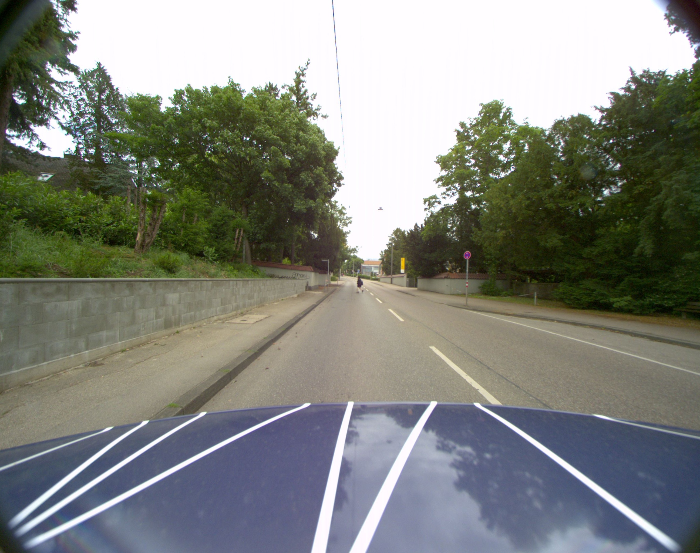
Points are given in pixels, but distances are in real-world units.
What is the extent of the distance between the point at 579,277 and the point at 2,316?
1825 centimetres

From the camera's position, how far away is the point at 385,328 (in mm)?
7669

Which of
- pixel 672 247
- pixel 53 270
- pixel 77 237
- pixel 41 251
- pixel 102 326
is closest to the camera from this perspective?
pixel 102 326

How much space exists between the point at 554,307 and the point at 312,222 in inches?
619

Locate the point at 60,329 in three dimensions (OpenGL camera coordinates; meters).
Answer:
(-3.91, -0.67, -3.31)

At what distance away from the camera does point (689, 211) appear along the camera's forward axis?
7665 mm

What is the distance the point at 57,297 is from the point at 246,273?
11414 millimetres

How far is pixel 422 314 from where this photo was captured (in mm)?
10492

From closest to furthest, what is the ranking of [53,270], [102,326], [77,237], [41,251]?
[102,326]
[53,270]
[41,251]
[77,237]

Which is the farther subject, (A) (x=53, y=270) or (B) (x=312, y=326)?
(B) (x=312, y=326)

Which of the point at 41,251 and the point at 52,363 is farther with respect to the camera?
the point at 41,251

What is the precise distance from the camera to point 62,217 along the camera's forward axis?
21.4 feet

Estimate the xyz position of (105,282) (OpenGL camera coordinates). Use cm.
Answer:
(-524, -7, -525)

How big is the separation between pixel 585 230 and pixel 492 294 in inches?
356

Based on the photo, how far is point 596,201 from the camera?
502 inches

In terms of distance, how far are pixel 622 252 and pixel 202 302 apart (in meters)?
16.6

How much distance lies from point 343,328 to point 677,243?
518 inches

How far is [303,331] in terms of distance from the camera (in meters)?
7.43

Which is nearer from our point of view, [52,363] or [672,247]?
[52,363]

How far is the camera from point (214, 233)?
11786 mm

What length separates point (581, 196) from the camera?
1128 cm

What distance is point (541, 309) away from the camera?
12.9m

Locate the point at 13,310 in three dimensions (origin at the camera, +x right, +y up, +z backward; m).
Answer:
(-3.91, -0.36, -2.84)
